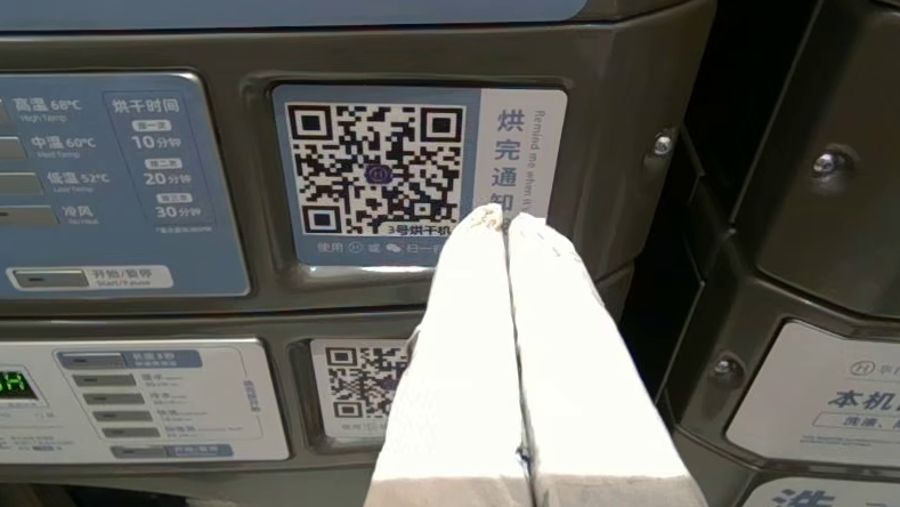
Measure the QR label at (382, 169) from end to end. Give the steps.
Actual size ≈ 6.0 cm
Edges: (294, 169), (462, 169)
Size in the image = 462 - 294 = 168 px
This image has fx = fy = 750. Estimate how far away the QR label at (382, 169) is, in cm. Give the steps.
Distance = focal length × actual size / size in the image = 750 × 6.0 / 168 = 26.8 cm
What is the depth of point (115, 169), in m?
0.26
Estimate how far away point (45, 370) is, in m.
0.34
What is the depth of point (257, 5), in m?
0.22
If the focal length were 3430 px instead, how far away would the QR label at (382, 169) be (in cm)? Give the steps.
Distance = focal length × actual size / size in the image = 3430 × 6.0 / 168 = 122.5 cm
